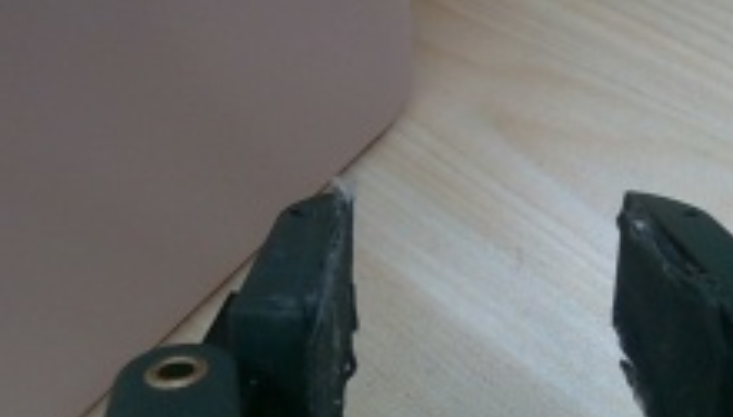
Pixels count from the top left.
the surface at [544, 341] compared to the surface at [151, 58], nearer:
the surface at [151, 58]
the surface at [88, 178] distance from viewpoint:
125 millimetres
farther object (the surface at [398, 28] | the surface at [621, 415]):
the surface at [398, 28]
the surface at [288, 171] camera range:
170 millimetres
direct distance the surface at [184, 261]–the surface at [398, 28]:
73 millimetres
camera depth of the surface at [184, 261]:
158 millimetres
